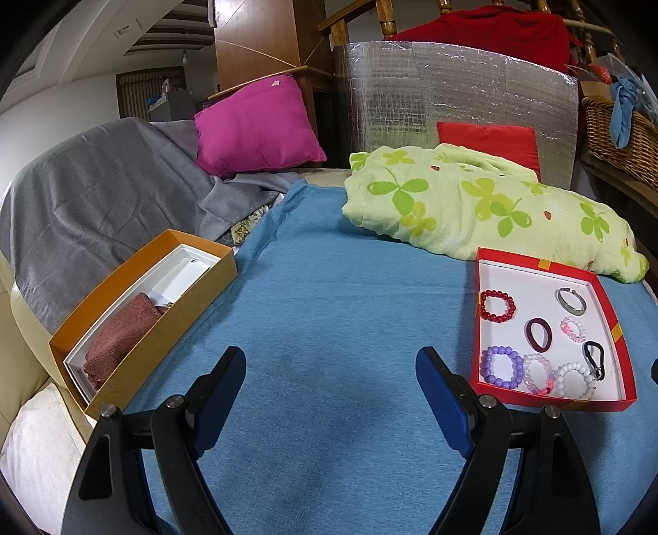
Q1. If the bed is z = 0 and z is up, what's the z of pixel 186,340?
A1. It's 0.0 centimetres up.

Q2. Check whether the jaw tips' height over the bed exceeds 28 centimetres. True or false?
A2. False.

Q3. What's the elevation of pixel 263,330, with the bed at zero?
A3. Its height is 0.0 centimetres.

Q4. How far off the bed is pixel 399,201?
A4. Its height is 8.3 centimetres.

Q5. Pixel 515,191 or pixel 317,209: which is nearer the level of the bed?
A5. Pixel 317,209 is lower.

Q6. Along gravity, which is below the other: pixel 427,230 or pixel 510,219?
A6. Pixel 427,230 is lower.

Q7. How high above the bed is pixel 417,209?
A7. Its height is 7.3 centimetres.

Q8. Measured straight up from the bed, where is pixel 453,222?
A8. It's 5.5 centimetres up.

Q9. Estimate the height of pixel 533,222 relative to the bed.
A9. It's 7.3 centimetres up.

